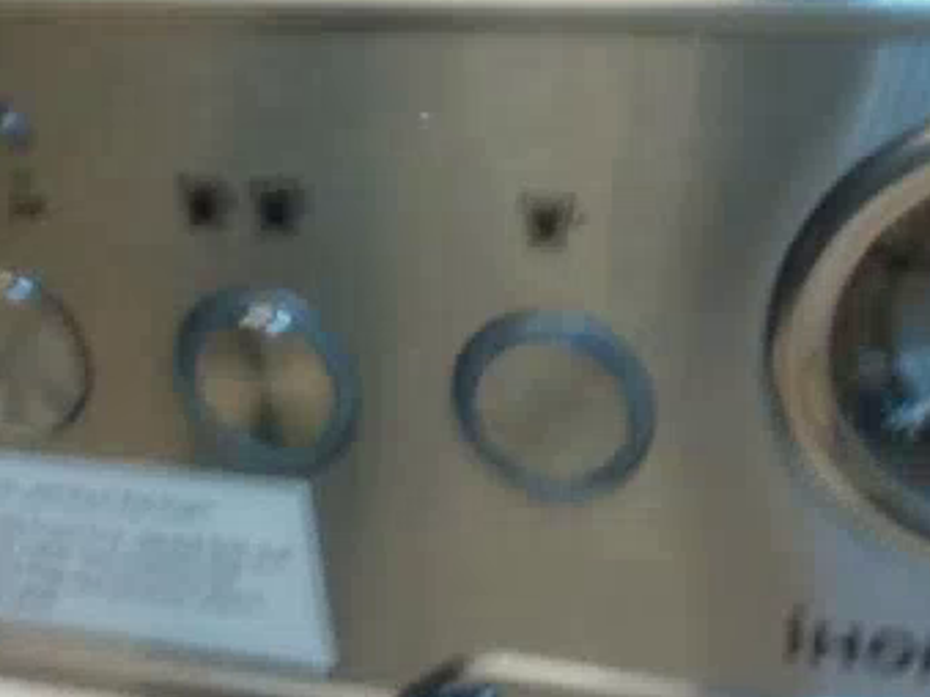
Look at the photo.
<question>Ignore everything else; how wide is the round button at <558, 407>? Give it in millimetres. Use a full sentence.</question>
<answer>The round button at <558, 407> is roughly 20 mm across.</answer>
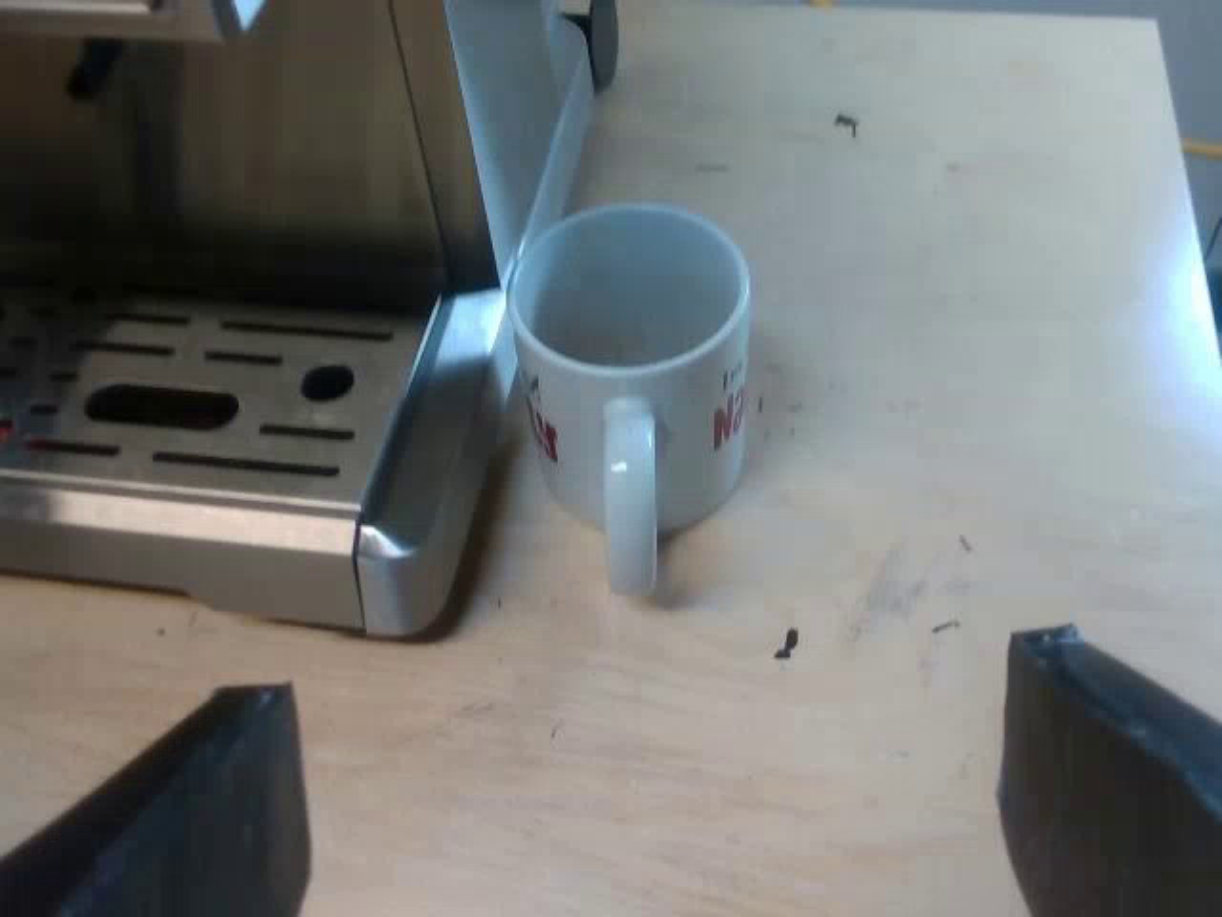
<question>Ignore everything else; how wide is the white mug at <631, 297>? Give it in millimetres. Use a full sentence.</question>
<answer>The white mug at <631, 297> is roughly 77 mm across.</answer>
